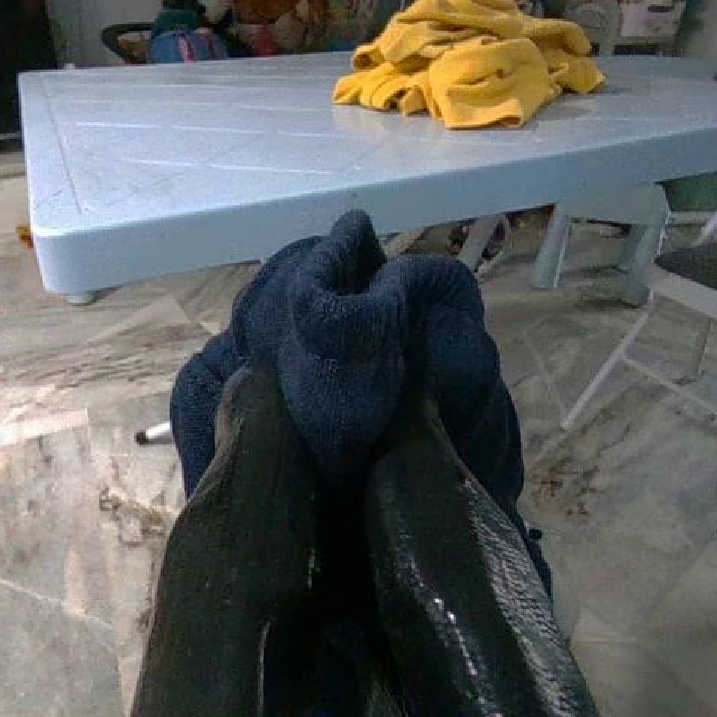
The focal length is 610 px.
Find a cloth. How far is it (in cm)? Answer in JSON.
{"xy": [478, 63], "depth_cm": 53.5}
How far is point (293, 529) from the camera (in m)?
0.06
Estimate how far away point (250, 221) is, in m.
0.40
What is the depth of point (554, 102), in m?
0.61
